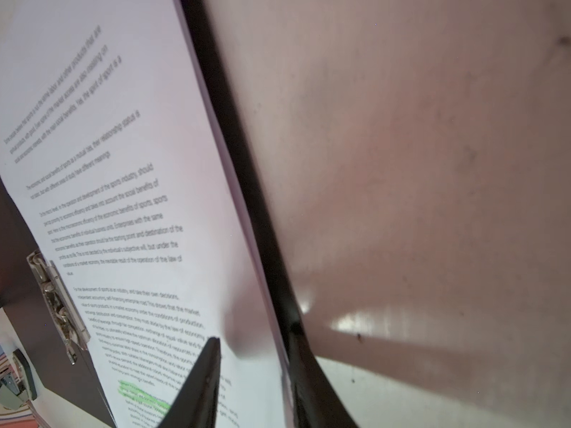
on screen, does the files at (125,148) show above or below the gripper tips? The files at (125,148) appears above the gripper tips in the 2D image.
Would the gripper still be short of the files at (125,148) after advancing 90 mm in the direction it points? no
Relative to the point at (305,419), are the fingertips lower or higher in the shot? The fingertips are higher in the shot.
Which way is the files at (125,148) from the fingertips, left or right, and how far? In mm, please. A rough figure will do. Close to 49 mm left.
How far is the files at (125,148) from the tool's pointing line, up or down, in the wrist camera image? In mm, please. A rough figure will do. You need 66 mm up.
